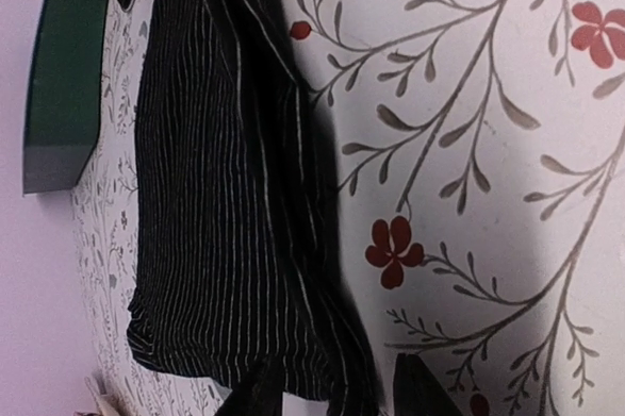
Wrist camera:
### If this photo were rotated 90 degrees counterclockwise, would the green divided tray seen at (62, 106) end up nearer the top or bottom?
bottom

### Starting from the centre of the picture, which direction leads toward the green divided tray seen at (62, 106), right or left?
left

